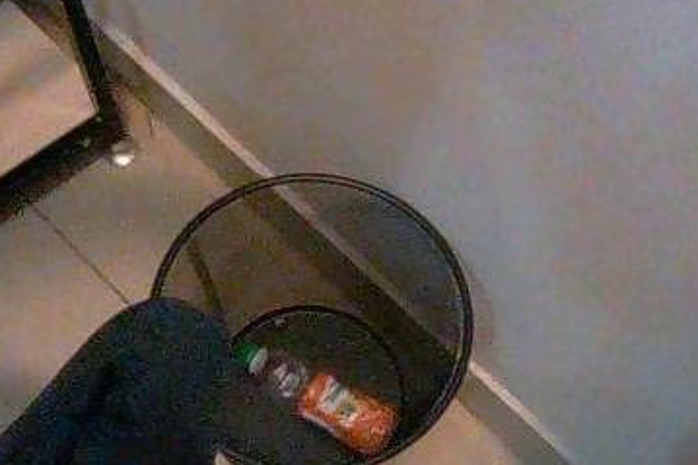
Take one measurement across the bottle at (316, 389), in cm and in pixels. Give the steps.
Physical size: about 5.1 cm
Endpoints: (301, 417), (325, 373)
Size in the image = sqrt((325 - 301)^2 + (417 - 373)^2) = 50 px
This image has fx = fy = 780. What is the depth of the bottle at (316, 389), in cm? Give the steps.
Distance = focal length * physical size / size in the image = 780 * 5.1 / 50 = 79.6 cm
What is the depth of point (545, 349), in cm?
69.9
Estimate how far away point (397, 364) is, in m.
0.831
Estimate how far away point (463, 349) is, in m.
0.658
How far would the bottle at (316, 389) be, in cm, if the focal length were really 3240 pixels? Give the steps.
Distance = focal length * physical size / size in the image = 3240 * 5.1 / 50 = 330.5 cm
